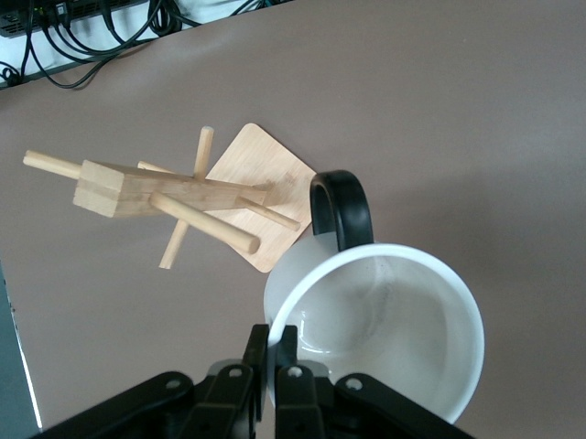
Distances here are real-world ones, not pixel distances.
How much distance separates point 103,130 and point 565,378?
29.79 inches

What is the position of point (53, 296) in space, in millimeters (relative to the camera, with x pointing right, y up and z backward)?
(-402, -122, -584)

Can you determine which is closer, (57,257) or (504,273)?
(504,273)

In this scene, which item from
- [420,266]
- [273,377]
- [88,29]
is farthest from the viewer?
[88,29]

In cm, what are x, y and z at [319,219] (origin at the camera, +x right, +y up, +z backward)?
(1.3, 0.2, -20.0)

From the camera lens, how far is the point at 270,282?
0.196 meters

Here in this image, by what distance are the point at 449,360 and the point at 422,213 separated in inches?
13.30

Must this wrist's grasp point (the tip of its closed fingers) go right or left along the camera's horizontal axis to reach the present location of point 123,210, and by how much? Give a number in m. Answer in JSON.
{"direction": "left", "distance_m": 0.085}

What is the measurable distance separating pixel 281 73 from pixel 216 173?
17.1 cm

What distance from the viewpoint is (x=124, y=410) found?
3.82 inches

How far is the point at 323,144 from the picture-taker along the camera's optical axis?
503 mm

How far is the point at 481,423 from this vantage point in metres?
0.492

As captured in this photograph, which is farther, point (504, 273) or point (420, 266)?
point (504, 273)

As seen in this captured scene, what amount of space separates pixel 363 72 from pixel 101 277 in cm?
51.0

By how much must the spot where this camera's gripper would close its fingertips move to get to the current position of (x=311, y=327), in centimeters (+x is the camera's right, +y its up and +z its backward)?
(2.1, -0.5, -6.4)

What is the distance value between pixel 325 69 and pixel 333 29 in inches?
2.16

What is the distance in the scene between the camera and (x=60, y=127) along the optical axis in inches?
22.18

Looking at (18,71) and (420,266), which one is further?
(18,71)

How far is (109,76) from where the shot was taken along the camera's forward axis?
1.789 feet

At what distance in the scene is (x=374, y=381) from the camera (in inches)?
4.41

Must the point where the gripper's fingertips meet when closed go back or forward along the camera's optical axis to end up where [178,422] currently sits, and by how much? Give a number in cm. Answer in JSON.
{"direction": "back", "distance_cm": 5.6}

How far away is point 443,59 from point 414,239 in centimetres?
24.5

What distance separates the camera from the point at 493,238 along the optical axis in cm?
47.6

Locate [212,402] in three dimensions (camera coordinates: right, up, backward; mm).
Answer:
(-23, -49, -96)

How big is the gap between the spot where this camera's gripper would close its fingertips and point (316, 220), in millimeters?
77

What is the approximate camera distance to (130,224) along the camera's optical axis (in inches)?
21.88

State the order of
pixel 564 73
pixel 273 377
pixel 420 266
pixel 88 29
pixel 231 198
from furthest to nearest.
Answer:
1. pixel 88 29
2. pixel 564 73
3. pixel 231 198
4. pixel 420 266
5. pixel 273 377
